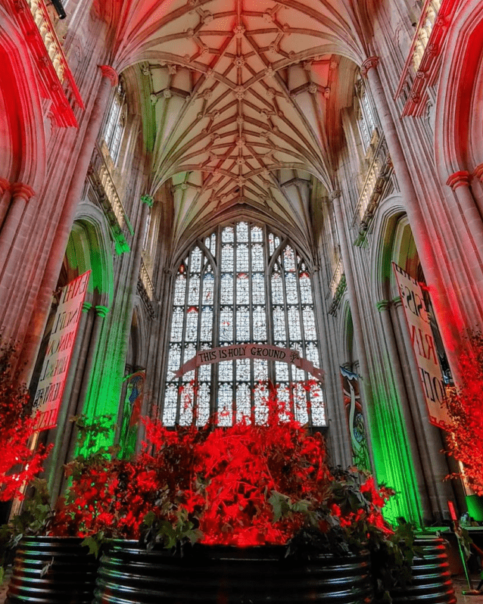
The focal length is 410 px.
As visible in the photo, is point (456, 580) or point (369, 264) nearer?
point (456, 580)

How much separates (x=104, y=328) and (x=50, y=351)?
4.75 m

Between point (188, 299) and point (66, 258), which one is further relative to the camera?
point (188, 299)

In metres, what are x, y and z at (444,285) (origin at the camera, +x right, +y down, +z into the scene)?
(3.61, -0.28, 7.38)

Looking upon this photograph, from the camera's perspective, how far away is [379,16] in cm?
1219

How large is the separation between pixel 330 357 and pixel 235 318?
530 cm

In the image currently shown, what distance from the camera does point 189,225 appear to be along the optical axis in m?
22.3

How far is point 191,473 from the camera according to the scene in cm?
324

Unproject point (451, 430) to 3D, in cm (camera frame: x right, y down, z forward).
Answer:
(317, 195, 626)

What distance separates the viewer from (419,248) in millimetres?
8056

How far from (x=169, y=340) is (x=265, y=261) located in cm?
711

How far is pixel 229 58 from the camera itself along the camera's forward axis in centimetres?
1612

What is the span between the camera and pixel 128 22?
12392 mm

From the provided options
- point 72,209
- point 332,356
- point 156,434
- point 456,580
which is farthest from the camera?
point 332,356

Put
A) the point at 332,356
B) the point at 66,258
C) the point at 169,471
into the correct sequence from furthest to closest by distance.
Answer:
1. the point at 332,356
2. the point at 66,258
3. the point at 169,471

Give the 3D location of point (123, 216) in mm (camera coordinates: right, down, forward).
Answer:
(-3964, -2831, 13541)

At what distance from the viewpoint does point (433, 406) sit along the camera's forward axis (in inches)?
257

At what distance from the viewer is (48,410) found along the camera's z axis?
6527 mm

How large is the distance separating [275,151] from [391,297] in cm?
1060

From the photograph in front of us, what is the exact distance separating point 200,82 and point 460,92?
11660 millimetres

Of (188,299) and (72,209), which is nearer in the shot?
(72,209)

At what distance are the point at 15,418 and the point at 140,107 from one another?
13.3 m

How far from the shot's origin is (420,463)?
9.69 m
